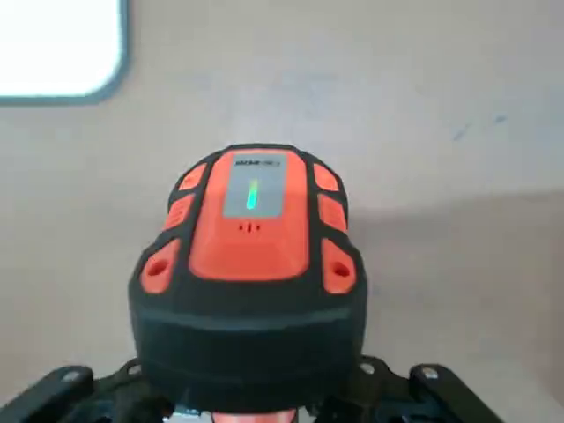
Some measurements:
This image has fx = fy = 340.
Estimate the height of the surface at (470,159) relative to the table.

0.0 cm

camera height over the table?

27.6 cm

